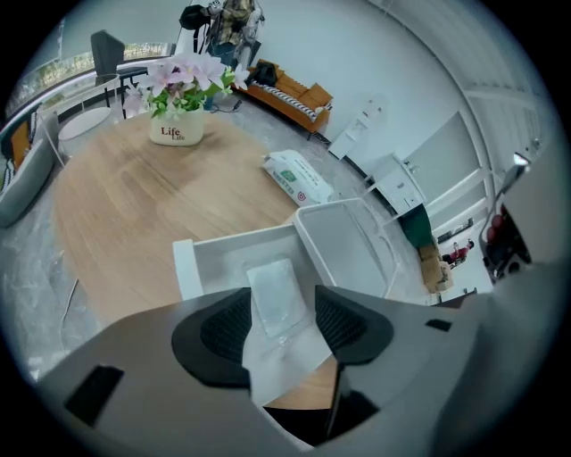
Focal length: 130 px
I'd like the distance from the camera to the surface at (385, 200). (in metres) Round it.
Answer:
It's about 2.63 metres away.
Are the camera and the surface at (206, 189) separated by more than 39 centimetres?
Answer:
Nope
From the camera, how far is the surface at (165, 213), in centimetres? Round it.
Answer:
Somewhere near 17 centimetres.
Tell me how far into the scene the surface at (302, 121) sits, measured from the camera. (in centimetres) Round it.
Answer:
The surface at (302, 121) sits about 176 centimetres away.
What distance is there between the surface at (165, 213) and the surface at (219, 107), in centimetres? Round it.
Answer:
Looks like 207 centimetres.
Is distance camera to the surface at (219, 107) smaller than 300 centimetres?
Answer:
Yep
